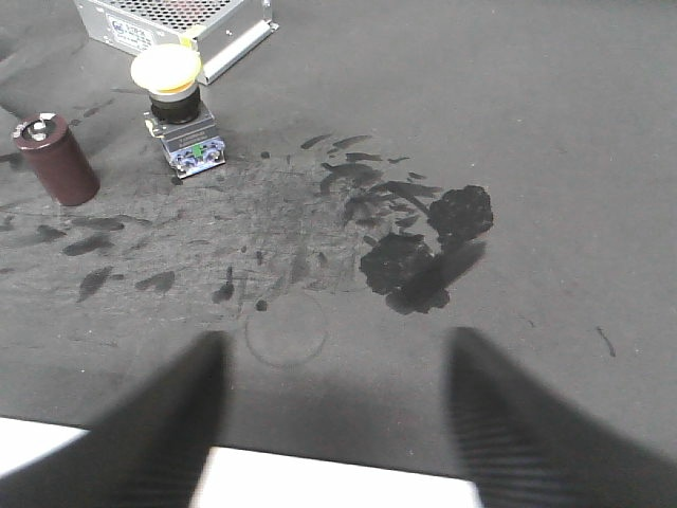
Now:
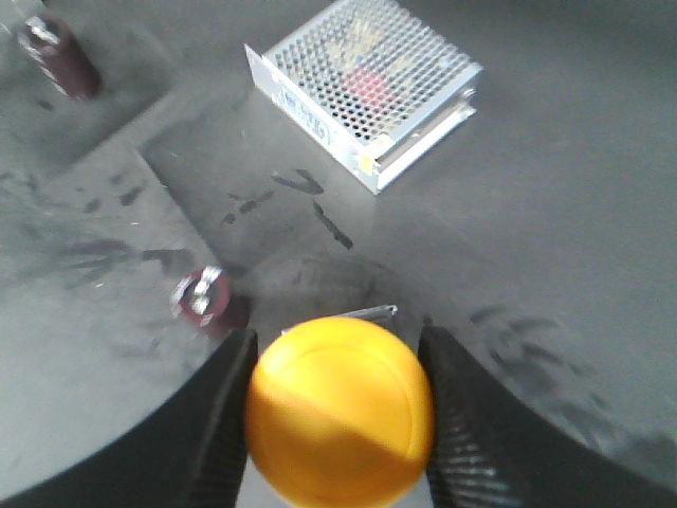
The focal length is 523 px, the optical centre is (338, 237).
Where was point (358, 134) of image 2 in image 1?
[175, 27]
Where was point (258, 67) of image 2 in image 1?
[86, 6]
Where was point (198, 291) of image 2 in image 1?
[36, 128]
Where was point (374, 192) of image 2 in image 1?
[205, 83]
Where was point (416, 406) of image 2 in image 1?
moved
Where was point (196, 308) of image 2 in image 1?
[35, 138]
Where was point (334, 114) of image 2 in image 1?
[153, 19]
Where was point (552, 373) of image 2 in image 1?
[373, 165]
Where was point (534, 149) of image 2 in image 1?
[333, 40]
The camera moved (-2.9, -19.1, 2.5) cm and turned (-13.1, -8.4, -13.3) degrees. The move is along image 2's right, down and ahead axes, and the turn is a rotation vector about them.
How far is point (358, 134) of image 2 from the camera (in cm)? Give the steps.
Match in image 1: (175, 27)
Lens distortion: small
With the camera's turn undone = (175, 27) rotated by (13.1, 8.4, 13.3) degrees = (312, -147)
Disparity in y = -147 − 134 = -281 px
Pixels from centre = -147 − 237 = -384 px
Depth = (focal length × move down − pixels from centre × move ahead) ÷ disparity = (523 × (-19.1) − (-384) × 2.5) ÷ (-281) = (-9989.3 − (-960)) ÷ (-281) = -9029.3 ÷ (-281) = 32.1 cm
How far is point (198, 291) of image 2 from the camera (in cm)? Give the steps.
Match in image 1: (36, 128)
Lens distortion: small
With the camera's turn undone = (36, 128) rotated by (13.1, 8.4, 13.3) degrees = (156, -54)
Disparity in y = -54 − 291 = -345 px
Pixels from centre = -54 − 237 = -291 px
Depth = (focal length × move down − pixels from centre × move ahead) ÷ disparity = (523 × (-19.1) − (-291) × 2.5) ÷ (-345) = (-9989.3 − (-727.5)) ÷ (-345) = -9261.8 ÷ (-345) = 26.8 cm
